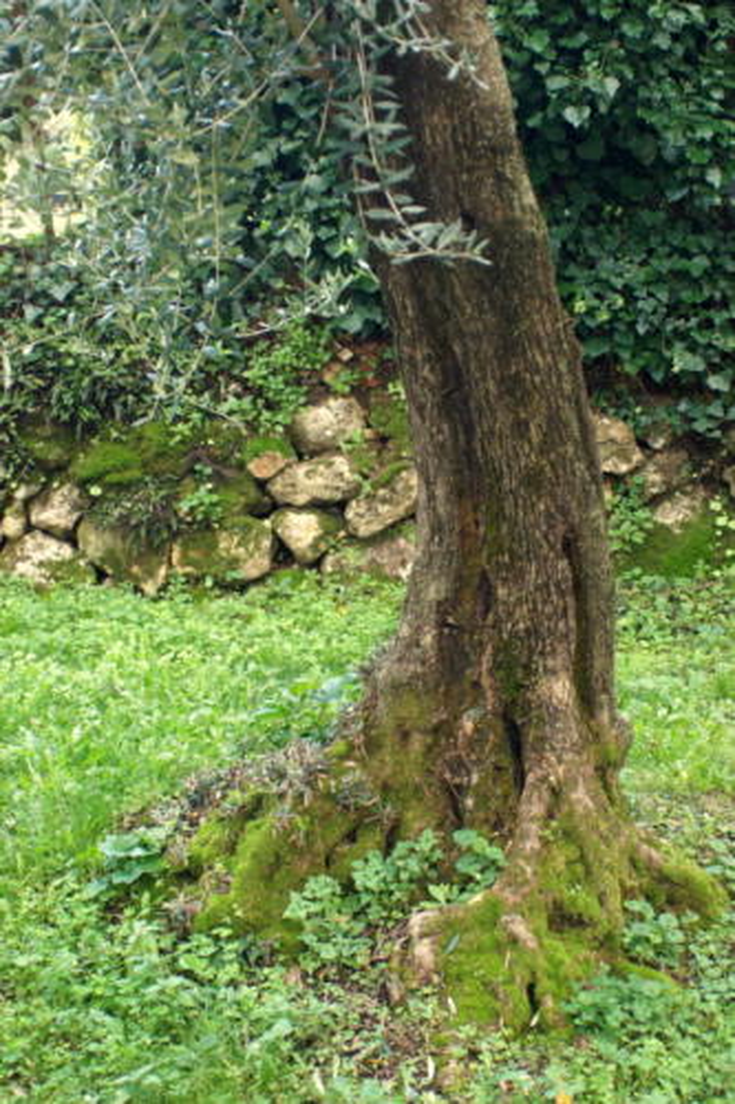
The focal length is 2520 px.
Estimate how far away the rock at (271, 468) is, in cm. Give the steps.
Endpoints: (252, 477), (281, 453)
Physical size: about 16.1 cm
Size in pixels = sqrt((281 - 252)^2 + (477 - 453)^2) = 38 px
Depth = focal length * physical size / size in pixels = 2520 * 16.1 / 38 = 1067.7 cm
